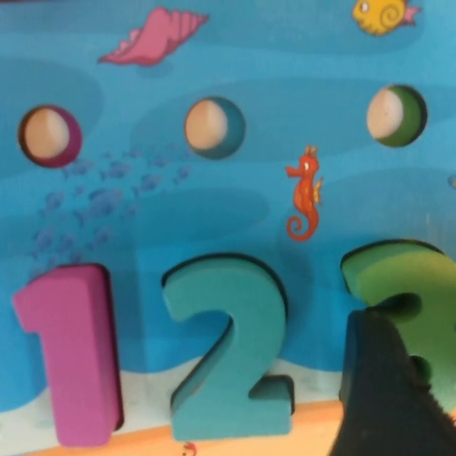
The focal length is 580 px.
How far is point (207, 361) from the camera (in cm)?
12.5
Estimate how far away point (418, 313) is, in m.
0.122
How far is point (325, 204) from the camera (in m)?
0.122
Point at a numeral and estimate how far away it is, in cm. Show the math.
Location: (219, 403)
Edge pixels: (222, 255), (233, 437)
Size in the image = √((233 − 222)² + (437 − 255)²) = 182 px
Real size ≈ 4.0 cm
Depth = focal length × real size / size in the image = 580 × 4.0 / 182 = 12.7 cm
